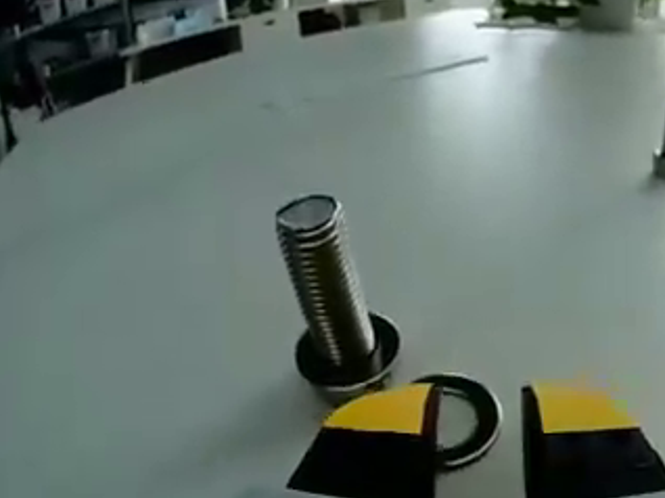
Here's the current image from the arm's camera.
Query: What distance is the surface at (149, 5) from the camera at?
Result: Around 4200 millimetres
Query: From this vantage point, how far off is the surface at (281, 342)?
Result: Around 171 millimetres
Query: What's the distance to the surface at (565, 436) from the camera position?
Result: Around 76 millimetres
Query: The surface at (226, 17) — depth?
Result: Around 2784 millimetres
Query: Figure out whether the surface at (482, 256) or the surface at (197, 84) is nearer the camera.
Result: The surface at (482, 256)
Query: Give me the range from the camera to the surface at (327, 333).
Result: Around 126 millimetres
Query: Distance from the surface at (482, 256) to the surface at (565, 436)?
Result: Around 118 millimetres
